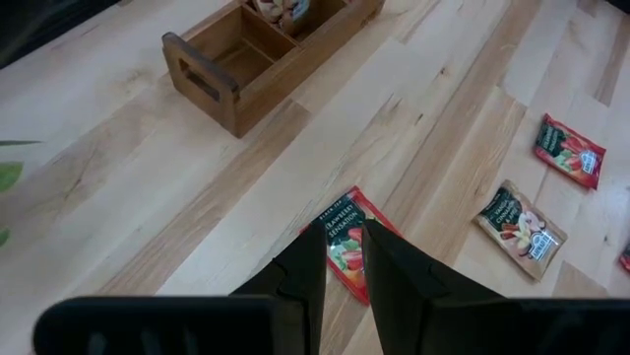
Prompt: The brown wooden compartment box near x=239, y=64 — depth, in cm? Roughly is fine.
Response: 30 centimetres

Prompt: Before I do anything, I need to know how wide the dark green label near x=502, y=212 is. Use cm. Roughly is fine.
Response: 3 centimetres

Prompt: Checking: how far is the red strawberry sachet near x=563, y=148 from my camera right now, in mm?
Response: 339 millimetres

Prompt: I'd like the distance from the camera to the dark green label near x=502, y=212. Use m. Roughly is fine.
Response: 0.29 metres

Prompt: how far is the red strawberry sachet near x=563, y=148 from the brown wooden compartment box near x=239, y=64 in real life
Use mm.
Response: 348 millimetres

